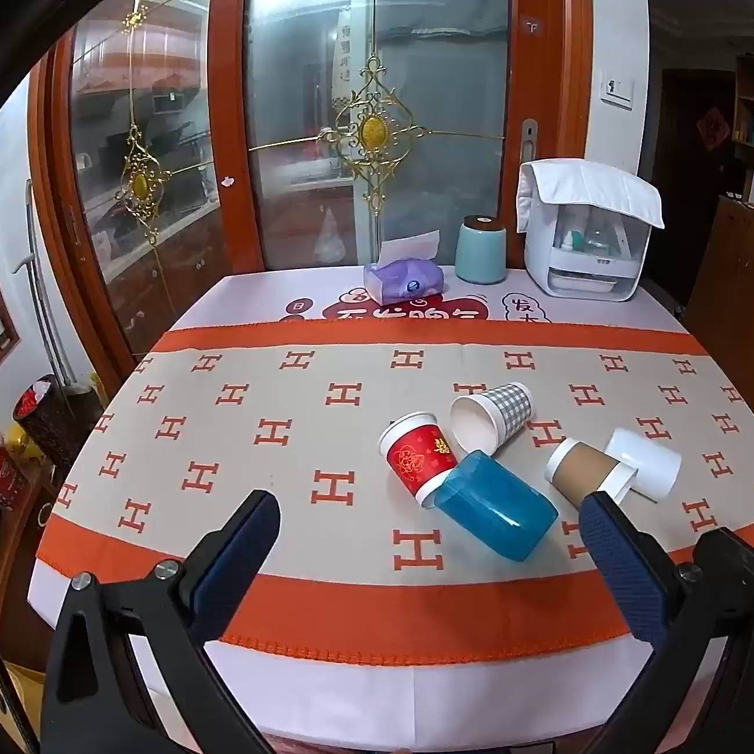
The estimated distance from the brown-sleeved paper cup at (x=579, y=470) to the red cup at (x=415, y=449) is 0.164 m.
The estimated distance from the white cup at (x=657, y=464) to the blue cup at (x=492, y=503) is 0.197 m.
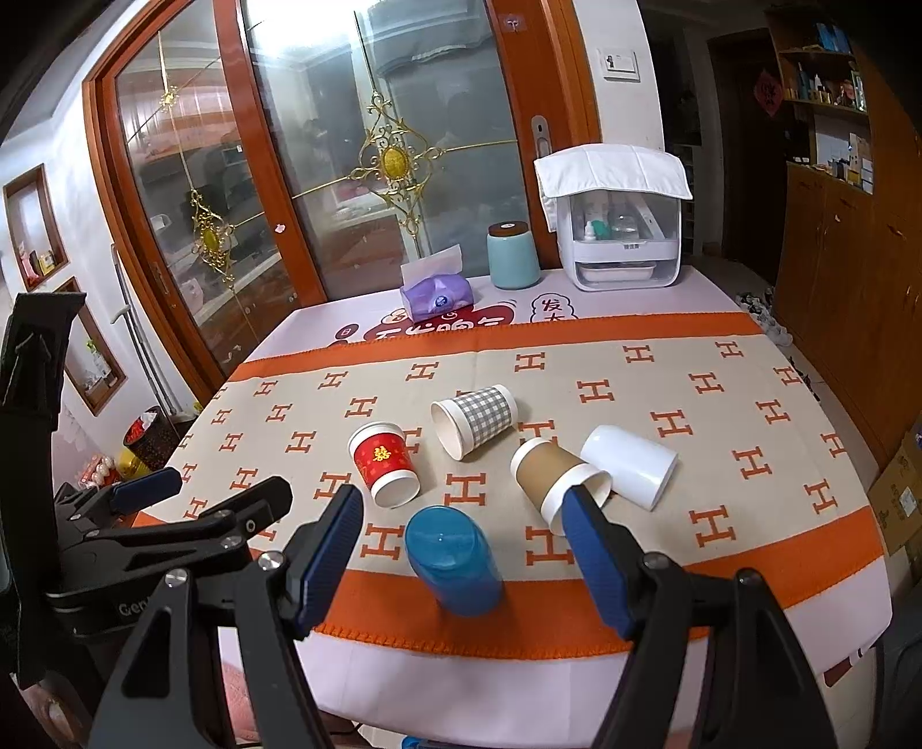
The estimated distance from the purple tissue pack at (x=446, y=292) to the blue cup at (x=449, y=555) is 0.564 m.
